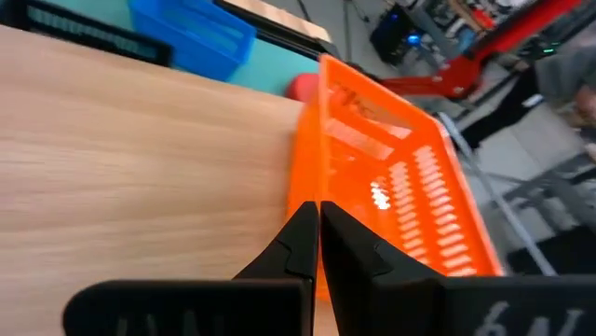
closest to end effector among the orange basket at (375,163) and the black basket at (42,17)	orange basket
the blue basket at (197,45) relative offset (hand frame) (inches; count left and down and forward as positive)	(5, -3, 13)
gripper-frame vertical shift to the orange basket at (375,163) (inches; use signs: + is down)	1
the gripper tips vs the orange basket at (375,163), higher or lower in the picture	lower
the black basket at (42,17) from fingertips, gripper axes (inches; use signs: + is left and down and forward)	(11, -4, 10)
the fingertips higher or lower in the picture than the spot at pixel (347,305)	higher
